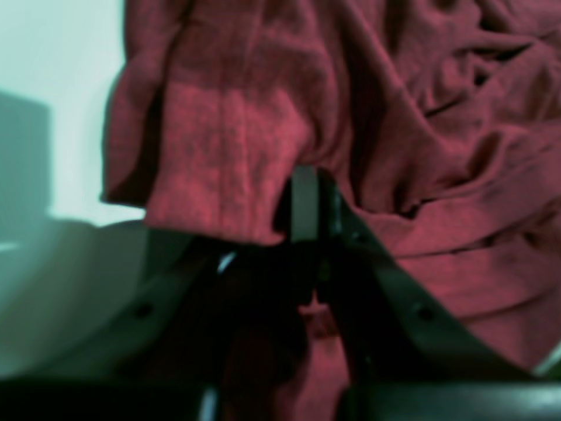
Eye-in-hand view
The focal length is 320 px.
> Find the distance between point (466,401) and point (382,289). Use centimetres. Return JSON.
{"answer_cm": 3}
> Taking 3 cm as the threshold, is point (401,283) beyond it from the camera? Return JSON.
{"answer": true}
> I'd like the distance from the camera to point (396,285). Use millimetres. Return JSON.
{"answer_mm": 68}
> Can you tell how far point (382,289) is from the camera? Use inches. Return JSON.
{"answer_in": 3}
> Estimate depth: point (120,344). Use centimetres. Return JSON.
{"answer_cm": 6}
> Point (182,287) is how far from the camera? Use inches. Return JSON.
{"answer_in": 3}
